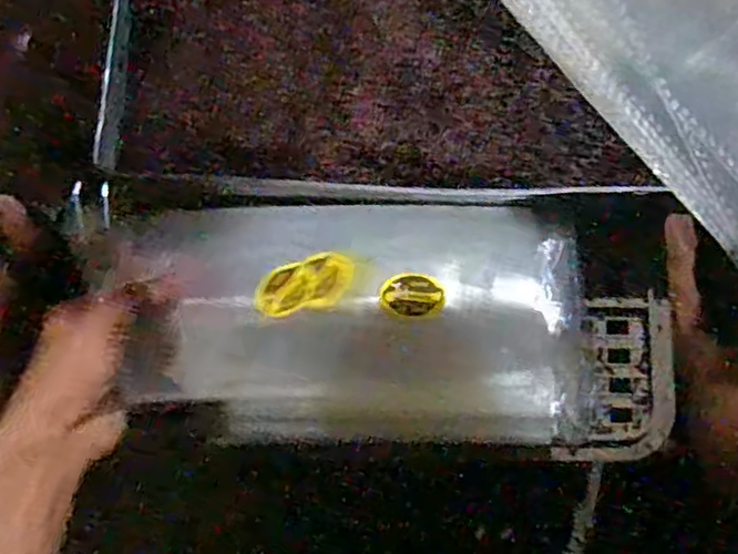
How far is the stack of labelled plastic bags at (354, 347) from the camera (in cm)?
46.2
